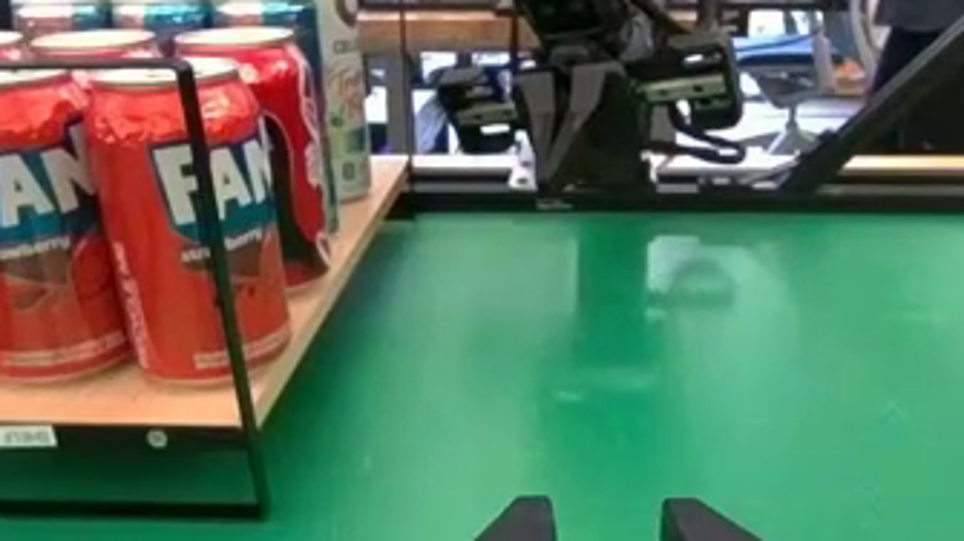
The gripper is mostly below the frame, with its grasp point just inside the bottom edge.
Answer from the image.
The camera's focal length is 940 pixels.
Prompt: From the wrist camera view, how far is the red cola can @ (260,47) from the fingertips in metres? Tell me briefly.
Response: 0.38 m in a straight line.

